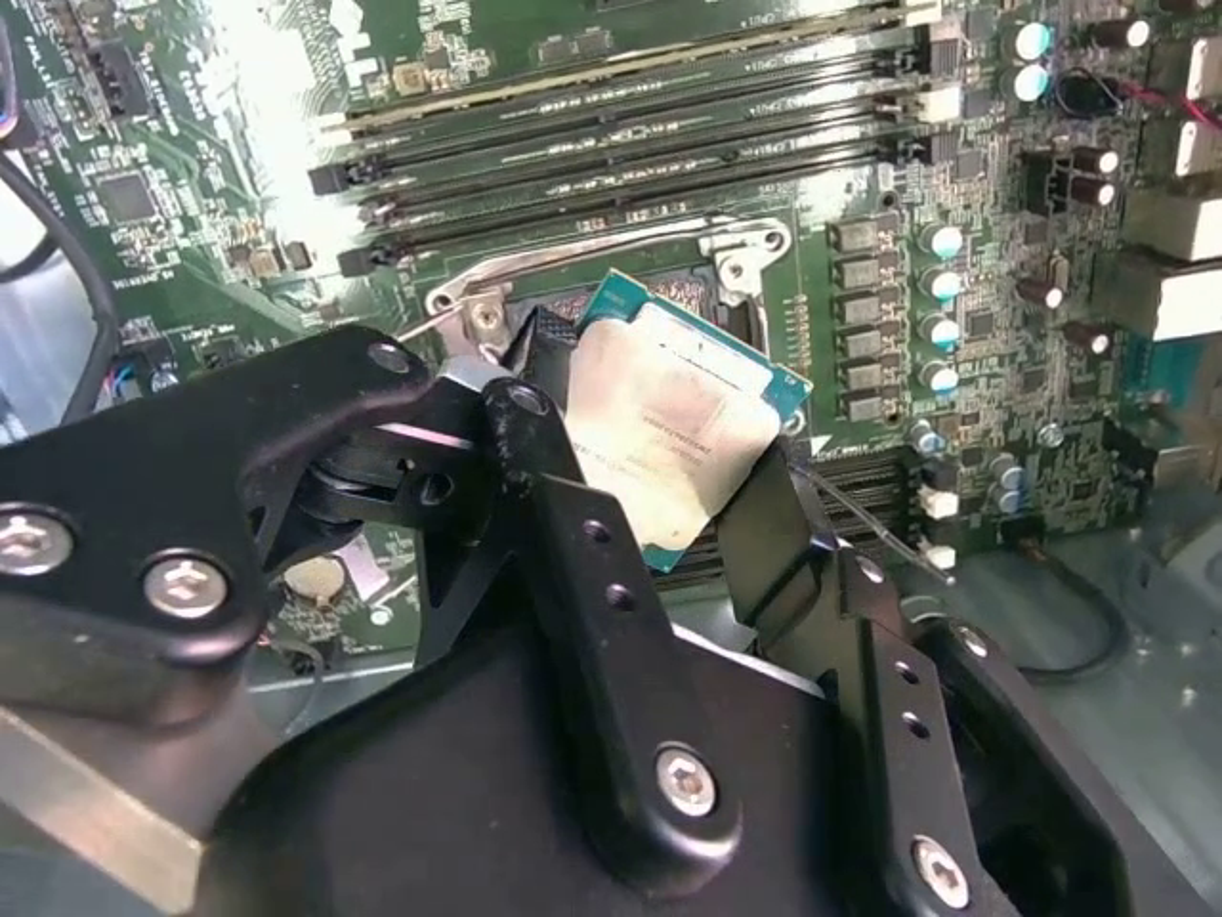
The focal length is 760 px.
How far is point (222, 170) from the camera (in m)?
0.198
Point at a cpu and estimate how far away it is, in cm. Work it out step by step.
Pixel: (673, 430)
Endpoints: (572, 375), (742, 482)
Apparent size = √((742 - 572)² + (482 - 375)²) = 201 px
True size ≈ 4.1 cm
Depth = focal length · true size / apparent size = 760 · 4.1 / 201 = 15.5 cm
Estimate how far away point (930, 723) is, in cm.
9.0
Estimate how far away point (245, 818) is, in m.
0.055
